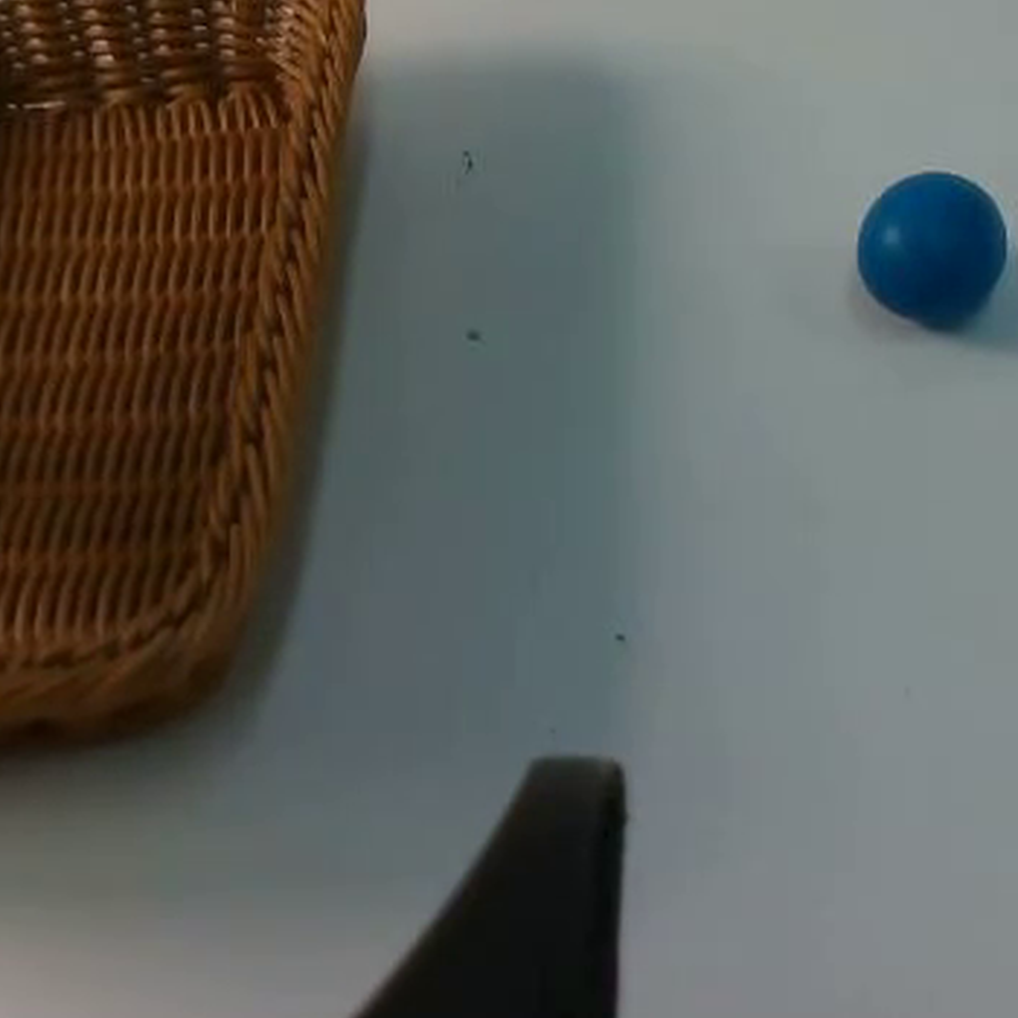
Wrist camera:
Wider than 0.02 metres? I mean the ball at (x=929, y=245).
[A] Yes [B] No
A
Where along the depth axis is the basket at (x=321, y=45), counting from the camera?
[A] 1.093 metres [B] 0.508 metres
B
